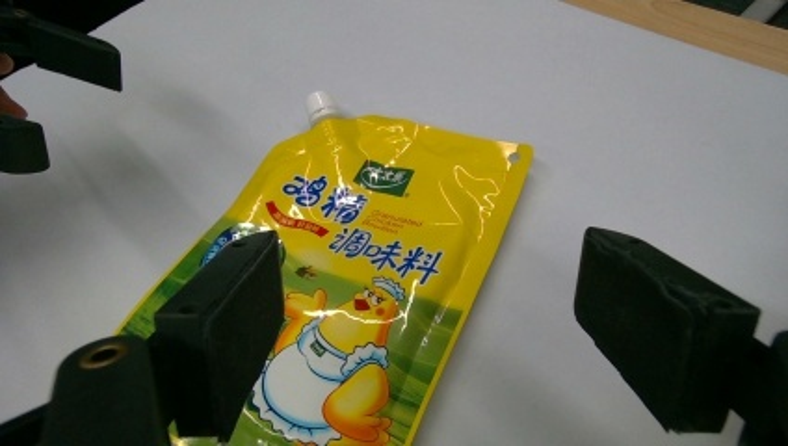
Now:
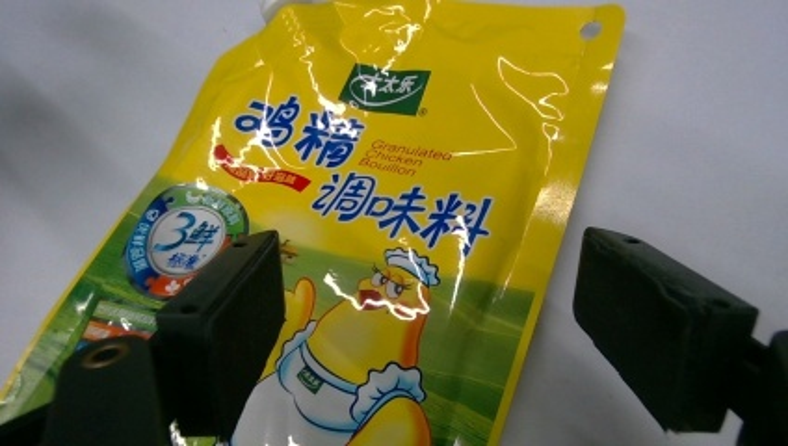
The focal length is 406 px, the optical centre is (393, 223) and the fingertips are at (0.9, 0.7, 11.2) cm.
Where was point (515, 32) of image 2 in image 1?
[469, 153]
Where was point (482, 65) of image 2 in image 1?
[447, 170]
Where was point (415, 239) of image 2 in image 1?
[392, 272]
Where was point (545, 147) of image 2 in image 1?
[479, 225]
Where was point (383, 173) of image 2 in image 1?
[377, 231]
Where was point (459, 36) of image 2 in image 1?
[435, 151]
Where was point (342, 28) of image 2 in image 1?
[360, 136]
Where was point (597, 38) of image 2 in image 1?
[517, 161]
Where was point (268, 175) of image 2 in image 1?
[301, 224]
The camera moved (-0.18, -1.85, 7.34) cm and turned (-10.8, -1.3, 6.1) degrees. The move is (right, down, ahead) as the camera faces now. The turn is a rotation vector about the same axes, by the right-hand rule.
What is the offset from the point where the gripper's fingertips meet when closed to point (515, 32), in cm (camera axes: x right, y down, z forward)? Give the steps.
Same point in image 1: (469, 153)
Lens distortion: small
With the camera's turn undone = (469, 153) rotated by (10.8, 1.3, -6.1) degrees = (470, 61)
Shift in x = 470 − 515 = -45 px
Pixels from centre = 470 − 393 = 77 px
Depth = (focal length × move right − pixels from centre × move ahead) / shift = (406 × (-0.18) − 77 × 7.34) / (-45) = (-73.08 − 565.18) / (-45) = -638.26 / (-45) = 14.2 cm
Right of the camera = (x − centre x) × depth / focal length = (515 − 393) × 14.2 / 406 = 4.3 cm
Down from the camera = (y − centre y) × depth / focal length = (32 − 223) × 14.2 / 406 = -6.7 cm
Offset = (right, down, depth) − fingertips = (4.3, -6.7, 14.2) − (0.9, 0.7, 11.2) = (3.4, -7.4, 3.0) cm
Between the fingers? no
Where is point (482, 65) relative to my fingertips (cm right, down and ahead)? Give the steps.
Same point in image 1: (447, 170)
Lens distortion: small
With the camera's turn undone = (447, 170) rotated by (10.8, 1.3, -6.1) degrees = (449, 83)
Shift in x = 449 − 482 = -33 px
Pixels from centre = 449 − 393 = 56 px
Depth = (focal length × move right − pixels from centre × move ahead) / shift = (406 × (-0.18) − 56 × 7.34) / (-33) = (-73.08 − 411.04) / (-33) = -484.12 / (-33) = 14.7 cm
Right of the camera = (x − centre x) × depth / focal length = (482 − 393) × 14.7 / 406 = 3.2 cm
Down from the camera = (y − centre y) × depth / focal length = (65 − 223) × 14.7 / 406 = -5.7 cm
Offset = (right, down, depth) − fingertips = (3.2, -5.7, 14.7) − (0.9, 0.7, 11.2) = (2.3, -6.4, 3.5) cm
Between the fingers? no
